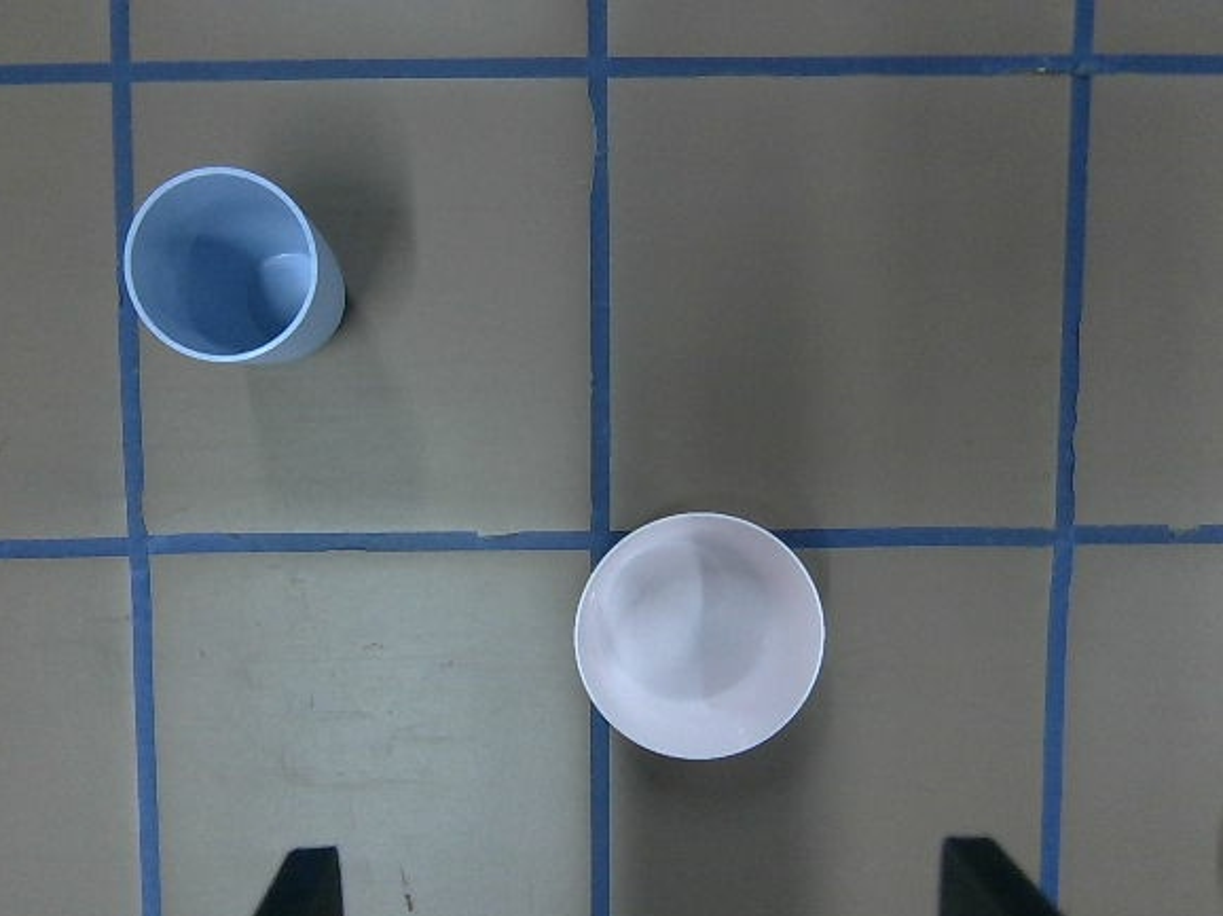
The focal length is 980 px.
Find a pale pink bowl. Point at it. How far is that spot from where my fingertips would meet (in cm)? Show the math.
Where the fingertips would meet: at (634, 863), depth ≈ 16.0 cm
Pale pink bowl: at (703, 633), depth ≈ 50.8 cm
Ahead = object depth − fingertip depth = 50.8 − 16.0 = 34.8 cm
Right of the fingertips ≈ 6.3 cm
Down from the fingertips ≈ 0.6 cm
Total distance = √(ahead² + right² + down²) = √(34.8² + 6.3² + 0.6²) = 35.4 cm
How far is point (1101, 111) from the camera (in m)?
0.488
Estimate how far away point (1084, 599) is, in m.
0.508
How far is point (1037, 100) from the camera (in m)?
0.488
